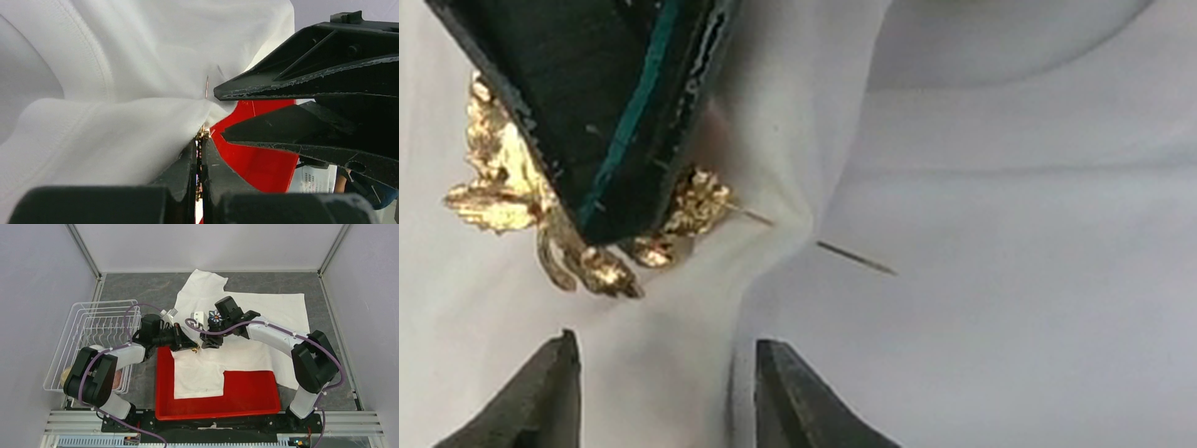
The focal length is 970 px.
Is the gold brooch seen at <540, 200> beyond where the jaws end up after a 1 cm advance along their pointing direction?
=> Yes.
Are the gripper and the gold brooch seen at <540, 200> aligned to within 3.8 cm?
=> Yes.
